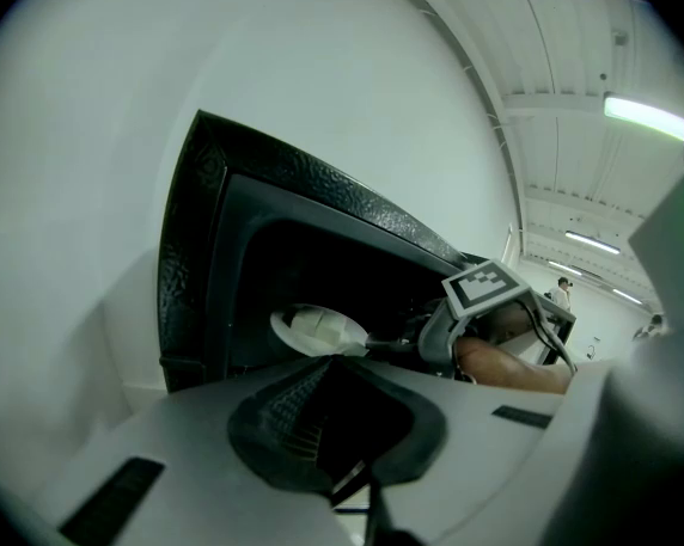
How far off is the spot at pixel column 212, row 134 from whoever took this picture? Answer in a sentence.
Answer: The z-distance from the camera to the spot at pixel column 212, row 134 is 4.9 centimeters.
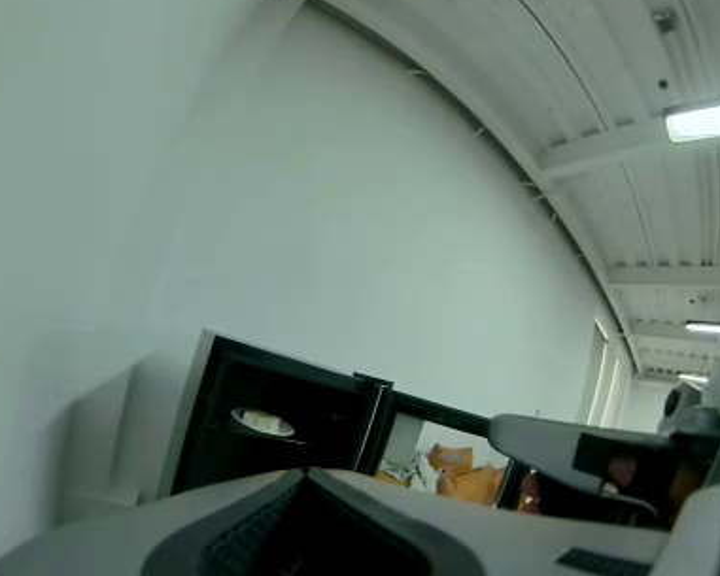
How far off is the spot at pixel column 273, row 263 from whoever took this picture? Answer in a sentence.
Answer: The z-distance from the camera to the spot at pixel column 273, row 263 is 97.4 centimeters.
